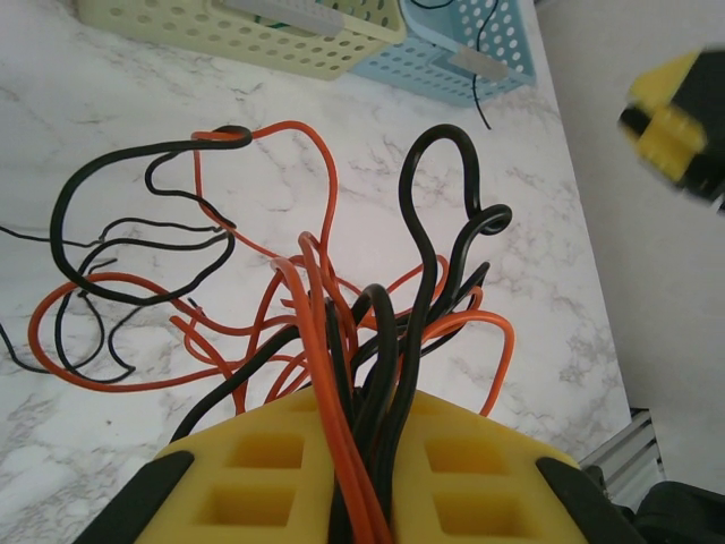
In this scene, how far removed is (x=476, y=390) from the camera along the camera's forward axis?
0.43 metres

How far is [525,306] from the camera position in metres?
0.51

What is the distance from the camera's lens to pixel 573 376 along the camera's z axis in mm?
553

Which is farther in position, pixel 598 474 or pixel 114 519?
pixel 598 474

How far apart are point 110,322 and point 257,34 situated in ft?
0.67

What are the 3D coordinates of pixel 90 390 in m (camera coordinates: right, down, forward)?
(-0.141, 0.062, 0.229)

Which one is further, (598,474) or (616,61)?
(616,61)

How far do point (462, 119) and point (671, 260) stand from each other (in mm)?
403

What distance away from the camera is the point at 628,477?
0.59m

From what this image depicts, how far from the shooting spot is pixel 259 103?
334mm

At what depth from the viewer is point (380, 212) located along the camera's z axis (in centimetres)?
39.2

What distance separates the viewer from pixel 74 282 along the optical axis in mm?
225

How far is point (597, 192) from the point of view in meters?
0.72

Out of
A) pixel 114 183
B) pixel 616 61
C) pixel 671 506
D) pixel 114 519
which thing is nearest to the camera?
pixel 114 519

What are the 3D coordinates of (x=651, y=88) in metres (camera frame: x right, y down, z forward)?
(0.182, -0.114, 0.273)

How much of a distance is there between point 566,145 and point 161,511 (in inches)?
29.89

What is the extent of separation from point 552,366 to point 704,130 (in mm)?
337
